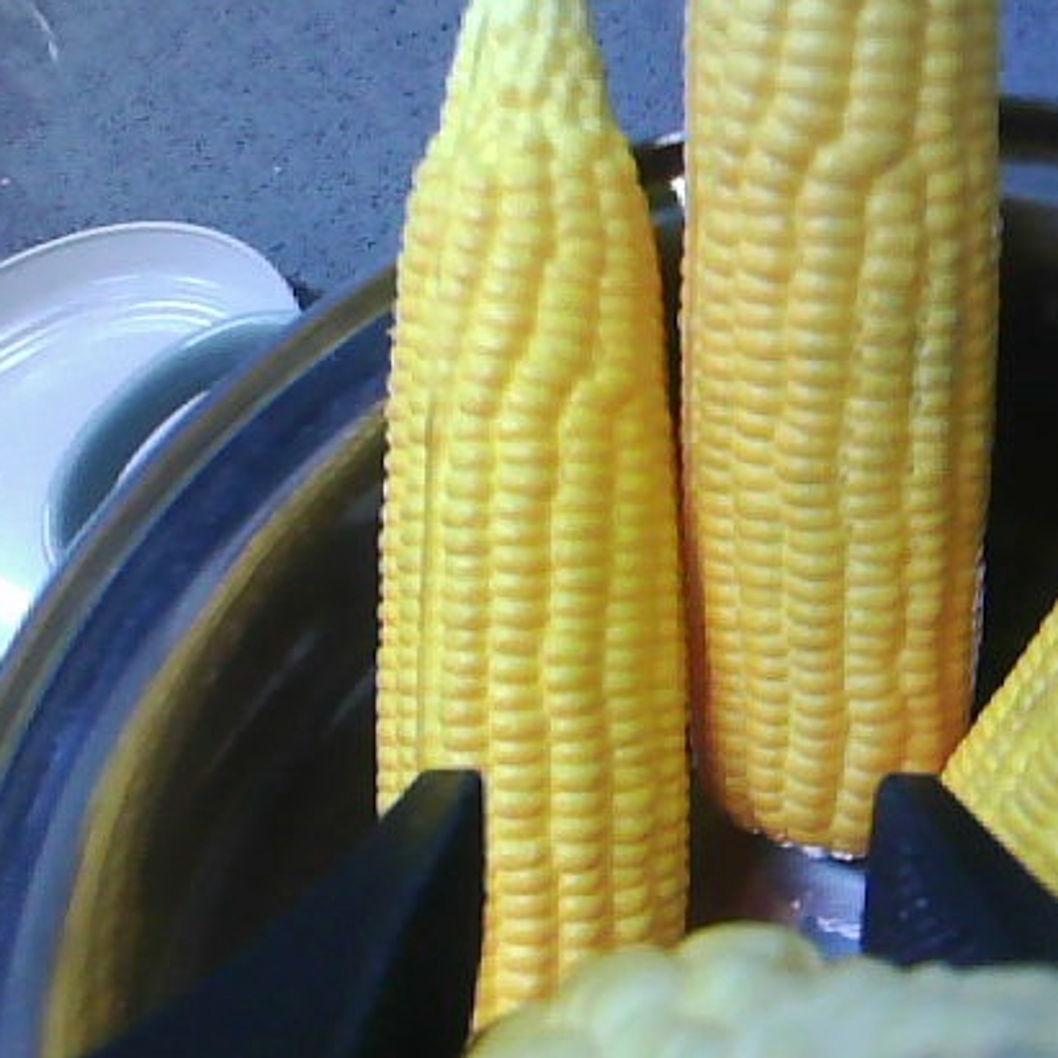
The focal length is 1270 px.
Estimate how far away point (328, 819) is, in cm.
23.5
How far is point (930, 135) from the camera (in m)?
0.173
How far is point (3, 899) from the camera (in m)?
0.188
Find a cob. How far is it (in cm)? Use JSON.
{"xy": [843, 104], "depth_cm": 17.2}
